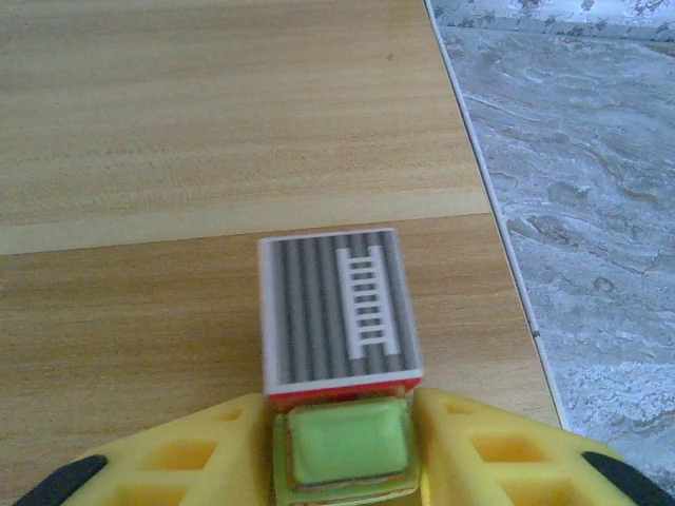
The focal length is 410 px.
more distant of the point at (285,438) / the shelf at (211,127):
The shelf at (211,127)
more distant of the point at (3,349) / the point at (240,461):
The point at (3,349)
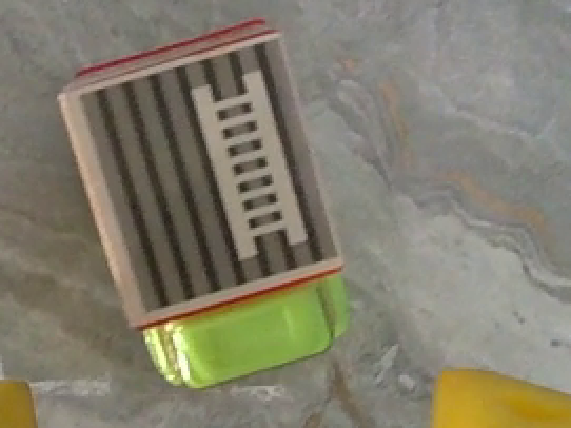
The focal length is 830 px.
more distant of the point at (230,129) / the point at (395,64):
The point at (395,64)
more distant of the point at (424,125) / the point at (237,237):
The point at (424,125)
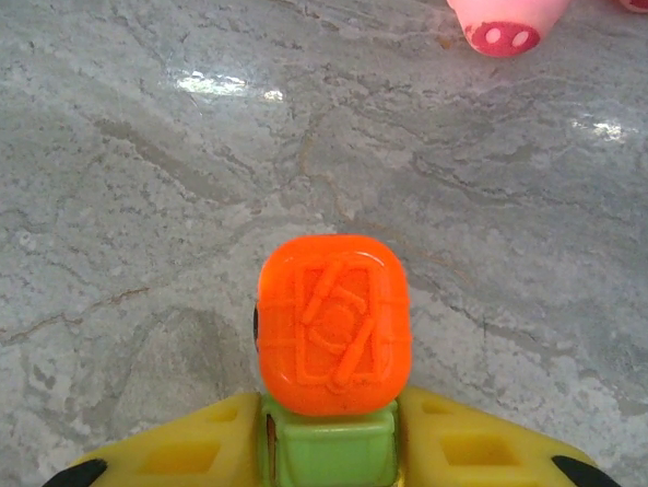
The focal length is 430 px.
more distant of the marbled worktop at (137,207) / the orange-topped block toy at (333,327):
The marbled worktop
